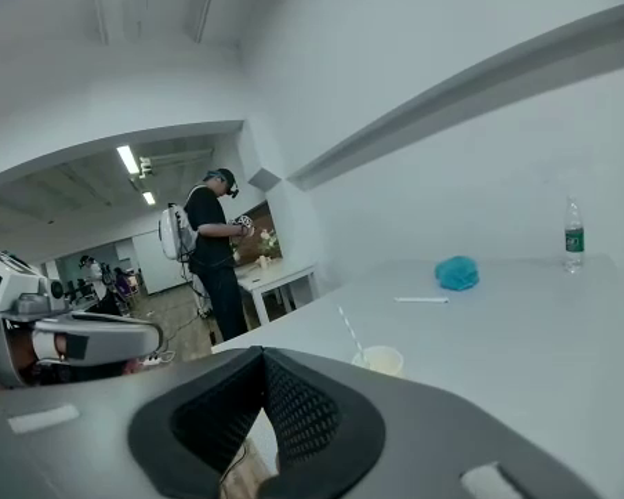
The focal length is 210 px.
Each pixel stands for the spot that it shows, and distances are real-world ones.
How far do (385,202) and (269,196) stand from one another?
43.63 inches

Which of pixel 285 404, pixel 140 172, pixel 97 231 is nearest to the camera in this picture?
pixel 285 404

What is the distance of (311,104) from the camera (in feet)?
4.043

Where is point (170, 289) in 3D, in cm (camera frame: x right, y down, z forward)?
(-366.7, 108.5, 460.3)

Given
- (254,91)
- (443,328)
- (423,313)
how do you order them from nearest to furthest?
(443,328) → (423,313) → (254,91)

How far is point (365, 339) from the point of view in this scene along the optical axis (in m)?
0.522

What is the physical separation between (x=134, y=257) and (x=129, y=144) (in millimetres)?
4282

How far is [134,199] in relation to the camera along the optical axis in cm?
407.7

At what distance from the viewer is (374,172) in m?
1.211

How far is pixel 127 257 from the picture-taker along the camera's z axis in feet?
12.960

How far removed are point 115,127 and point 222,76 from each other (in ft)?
3.565

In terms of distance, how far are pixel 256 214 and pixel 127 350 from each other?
109.45 inches

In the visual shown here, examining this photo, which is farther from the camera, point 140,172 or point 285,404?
point 140,172

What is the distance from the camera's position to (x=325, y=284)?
1904mm

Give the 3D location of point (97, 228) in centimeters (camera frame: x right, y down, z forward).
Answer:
(-533.5, -54.2, 352.5)

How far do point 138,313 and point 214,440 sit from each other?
15.937 ft

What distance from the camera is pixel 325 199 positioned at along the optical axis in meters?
1.615

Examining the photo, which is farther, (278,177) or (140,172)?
(140,172)

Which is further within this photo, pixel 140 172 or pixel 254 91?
pixel 140 172

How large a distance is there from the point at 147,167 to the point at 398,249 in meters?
3.760

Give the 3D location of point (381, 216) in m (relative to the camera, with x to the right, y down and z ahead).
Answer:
(0.422, -0.197, 1.261)

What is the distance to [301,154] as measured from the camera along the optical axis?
4.789 feet

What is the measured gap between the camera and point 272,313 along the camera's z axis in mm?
2496
